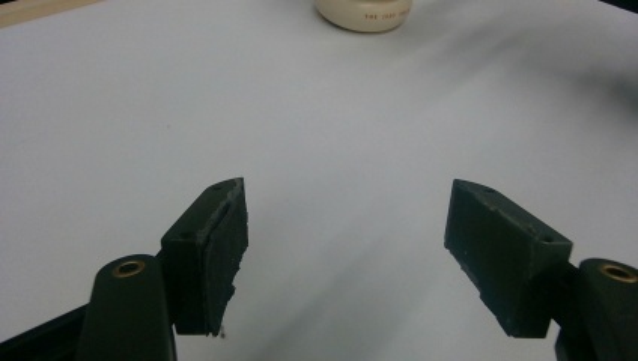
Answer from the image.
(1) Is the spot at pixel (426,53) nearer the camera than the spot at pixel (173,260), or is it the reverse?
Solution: The spot at pixel (173,260) is closer.
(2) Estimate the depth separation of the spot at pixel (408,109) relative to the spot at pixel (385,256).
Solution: Just about 0.077 metres.
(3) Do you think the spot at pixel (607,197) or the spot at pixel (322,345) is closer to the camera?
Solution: Going with the spot at pixel (322,345).
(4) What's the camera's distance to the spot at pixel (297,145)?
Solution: Its depth is about 0.234 metres.
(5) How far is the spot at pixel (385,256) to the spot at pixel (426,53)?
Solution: The distance is about 0.220 metres.
